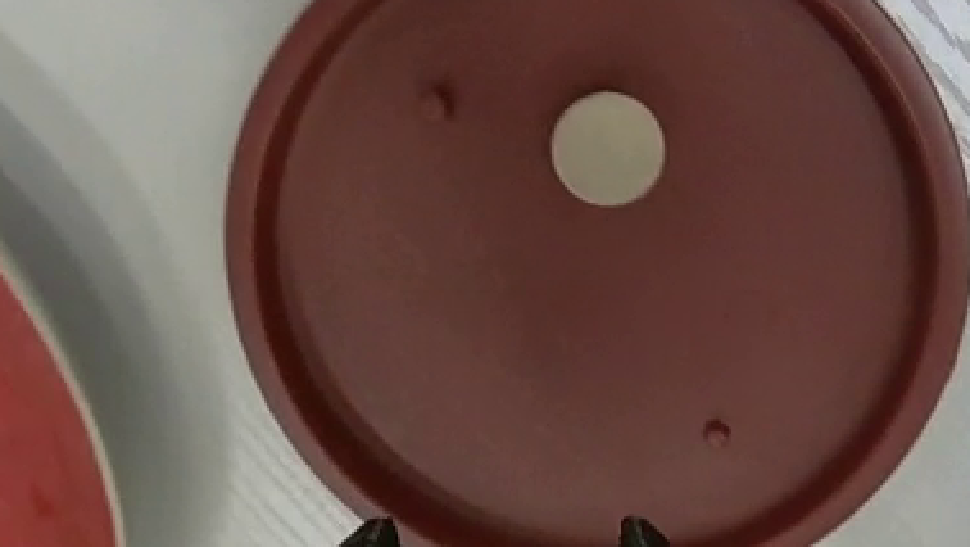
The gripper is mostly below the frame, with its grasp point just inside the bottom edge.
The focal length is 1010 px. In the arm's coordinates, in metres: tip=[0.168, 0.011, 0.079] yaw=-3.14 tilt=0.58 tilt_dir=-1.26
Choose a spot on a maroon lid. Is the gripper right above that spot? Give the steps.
Maroon lid: at (511, 363)
Where the gripper would land: (566, 389)
Gap right in the picture ≈ -0.011 m
Gap up in the picture ≈ 0.005 m
Picture right, in the arm's axes = (cos(yaw), sin(yaw)) = (cos(-3.14), sin(-3.14)) = (-1.000, -0.002)
Picture up, in the arm's axes = (-sin(yaw), cos(yaw)) = (0.002, -1.000)
Move = gap right × picture right + gap up × picture up = -0.011 × (-1.000, -0.002) + 0.005 × (0.002, -1.000) = (0.011, -0.005) m
Goal = tip + move = (0.168, 0.011) + (0.011, -0.005) = (0.179, 0.006) m
Length of the move = √(0.011² + (-0.005)²) = 0.012 m
Lined up (within 0.02 m)? 0.012 < 0.02, so yes
